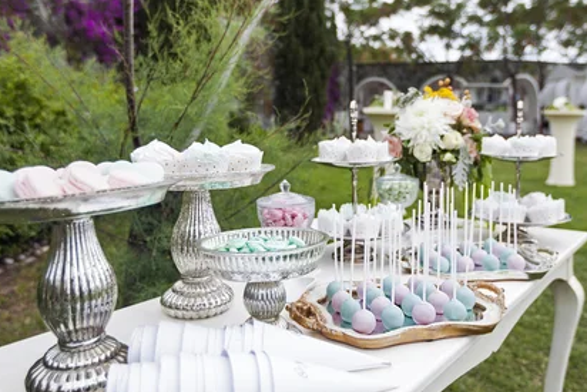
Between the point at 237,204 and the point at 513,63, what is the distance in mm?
16081

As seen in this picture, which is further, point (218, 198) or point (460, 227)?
point (218, 198)

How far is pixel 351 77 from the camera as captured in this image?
15.0 metres

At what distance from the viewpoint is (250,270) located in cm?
94

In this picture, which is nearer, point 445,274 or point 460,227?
point 445,274

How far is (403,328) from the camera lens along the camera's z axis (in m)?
1.00

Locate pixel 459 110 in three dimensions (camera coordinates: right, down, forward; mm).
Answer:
(582, -299, 1718)

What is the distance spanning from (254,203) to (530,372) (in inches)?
67.0

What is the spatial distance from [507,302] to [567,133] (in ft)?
23.1

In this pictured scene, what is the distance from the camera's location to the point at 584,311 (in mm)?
3240

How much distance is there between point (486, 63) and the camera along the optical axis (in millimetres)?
15977

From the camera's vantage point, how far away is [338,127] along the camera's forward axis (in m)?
3.51

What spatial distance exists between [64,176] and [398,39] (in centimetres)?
1540

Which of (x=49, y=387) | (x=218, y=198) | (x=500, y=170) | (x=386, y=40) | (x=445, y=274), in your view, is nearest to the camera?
(x=49, y=387)

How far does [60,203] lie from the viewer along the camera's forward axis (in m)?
0.74

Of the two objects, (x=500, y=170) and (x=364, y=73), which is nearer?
(x=500, y=170)

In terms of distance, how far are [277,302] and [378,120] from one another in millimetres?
5295

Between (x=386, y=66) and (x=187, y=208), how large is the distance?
16.6 meters

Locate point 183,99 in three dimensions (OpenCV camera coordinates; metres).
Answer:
(-0.53, -0.47, 2.46)

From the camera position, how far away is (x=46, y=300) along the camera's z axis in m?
0.83

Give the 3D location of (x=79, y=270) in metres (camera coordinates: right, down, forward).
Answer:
(-0.34, 0.12, 0.83)

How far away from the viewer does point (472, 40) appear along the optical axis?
47.8ft

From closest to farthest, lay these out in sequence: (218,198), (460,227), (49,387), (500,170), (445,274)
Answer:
(49,387) < (445,274) < (460,227) < (218,198) < (500,170)
